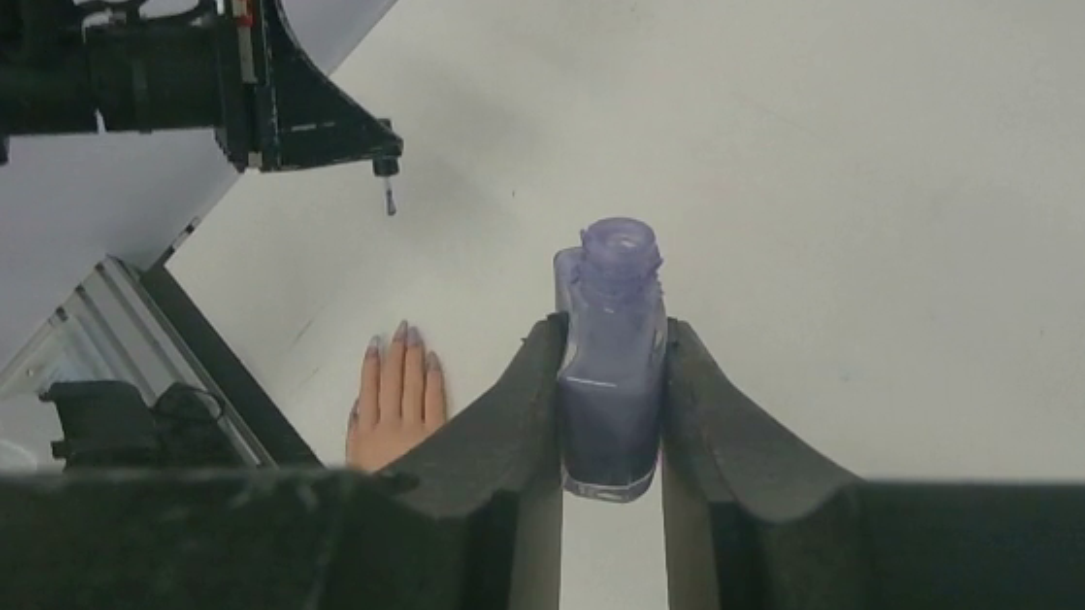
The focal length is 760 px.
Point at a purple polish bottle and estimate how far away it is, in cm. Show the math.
Position in the image: (610, 389)
Endpoints: (609, 218), (615, 502)
Span in pixels = sqrt((615 - 609)**2 + (502 - 218)**2) = 284 px
Physical span ~ 4.7 cm
Depth = focal length * physical span / span in pixels = 760 * 4.7 / 284 = 12.6 cm
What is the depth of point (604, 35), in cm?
70.0
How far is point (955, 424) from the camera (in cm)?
47.6
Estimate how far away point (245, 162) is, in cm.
41.5
